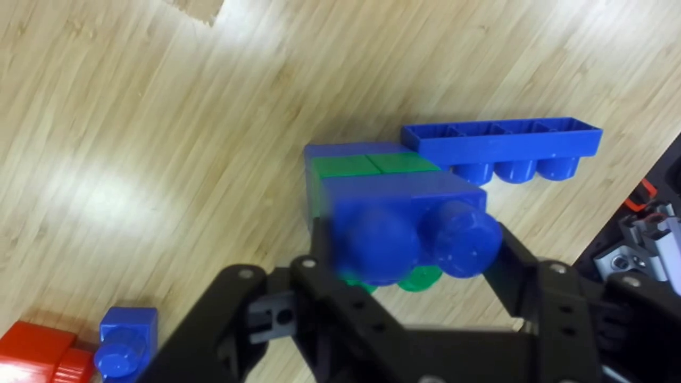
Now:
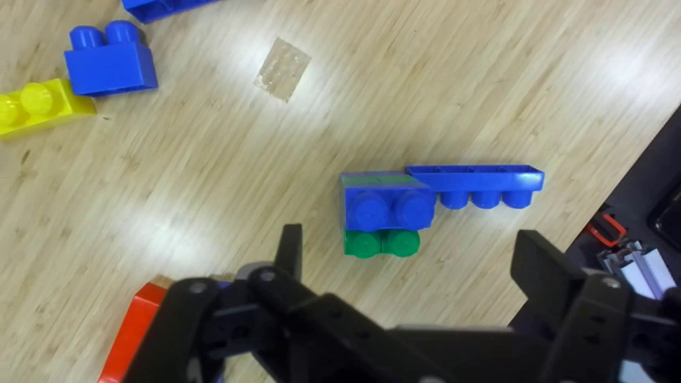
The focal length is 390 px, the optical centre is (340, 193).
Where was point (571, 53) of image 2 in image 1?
out of view
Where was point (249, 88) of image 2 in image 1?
[142, 1]
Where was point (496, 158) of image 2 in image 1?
[529, 108]
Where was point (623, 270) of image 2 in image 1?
[658, 241]
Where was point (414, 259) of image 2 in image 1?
hidden
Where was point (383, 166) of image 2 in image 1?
[370, 126]
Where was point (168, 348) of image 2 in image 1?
on the gripper
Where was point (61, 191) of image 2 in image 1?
out of view
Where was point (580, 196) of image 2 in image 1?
[629, 156]
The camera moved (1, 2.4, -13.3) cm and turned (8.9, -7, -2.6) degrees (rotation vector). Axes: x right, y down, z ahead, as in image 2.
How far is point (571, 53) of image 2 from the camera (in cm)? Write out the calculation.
Same point in image 1: out of view, so can't triangulate
Depth by eye ≈ 38.3 cm
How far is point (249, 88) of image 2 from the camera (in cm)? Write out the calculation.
Same point in image 1: (142, 1)
Lens distortion: small
Without the rotation = (142, 1) rotated by (-8.9, 7, 2.6) degrees = (215, 72)
Disparity in x = 215 − 249 = -34 px
Pixels from centre = 215 − 340 = -125 px
Depth = (focal length × move right − pixels from centre × move ahead) ÷ disparity = (390 × 1 − (-125) × (-13.3)) ÷ (-34) = (390 − 1662.5) ÷ (-34) = -1272.5 ÷ (-34) = 37.4 cm
